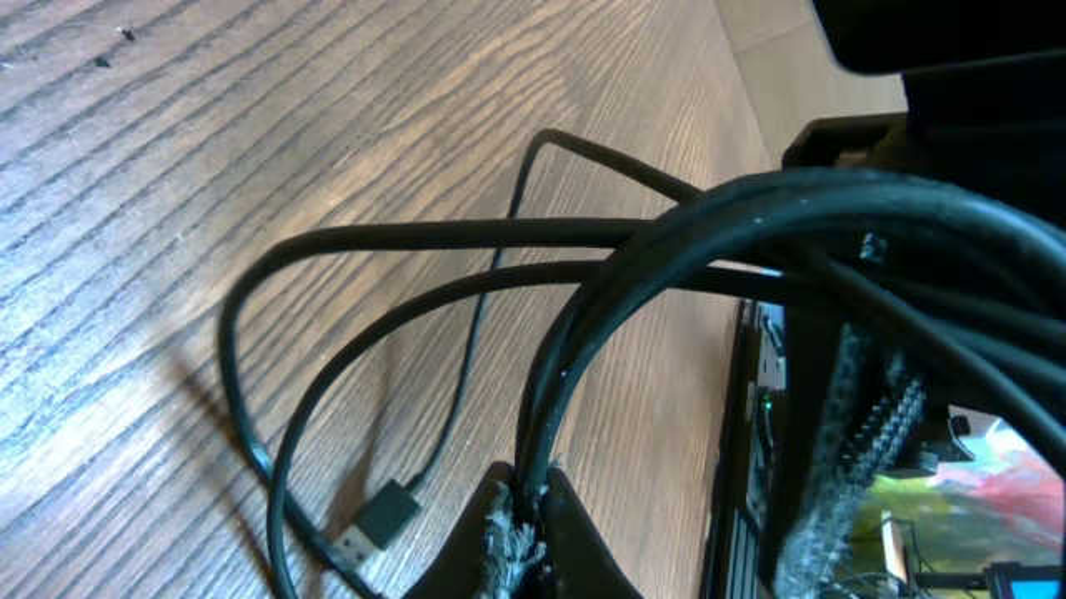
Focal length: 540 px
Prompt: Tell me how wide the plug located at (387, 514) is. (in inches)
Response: Probably around 0.6 inches.

